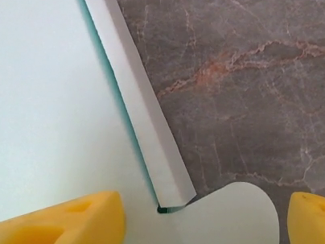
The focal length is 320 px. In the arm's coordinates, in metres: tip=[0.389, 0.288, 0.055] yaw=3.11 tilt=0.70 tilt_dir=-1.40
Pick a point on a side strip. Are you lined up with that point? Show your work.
Side strip: pixel (133, 91)
Going straight down, the gripper lands at: (214, 199)
Offset right in the picture ≈ -0.026 m
Offset up in the picture ≈ 0.037 m
Picture right, in the arm's axes = (cos(yaw), sin(yaw)) = (cos(3.11), sin(3.11)) = (-1.000, 0.032)
Picture up, in the arm's axes = (-sin(yaw), cos(yaw)) = (-0.032, -1.000)
Move = offset right × picture right + offset up × picture up = -0.026 × (-1.000, 0.032) + 0.037 × (-0.032, -1.000) = (0.025, -0.038) m
Goal = tip + move = (0.389, 0.288) + (0.025, -0.038) = (0.414, 0.250) m
Length of the move = √(0.025² + (-0.038)²) = 0.045 m
Lined up (within 0.02 m)? 0.045 ≥ 0.02, so no
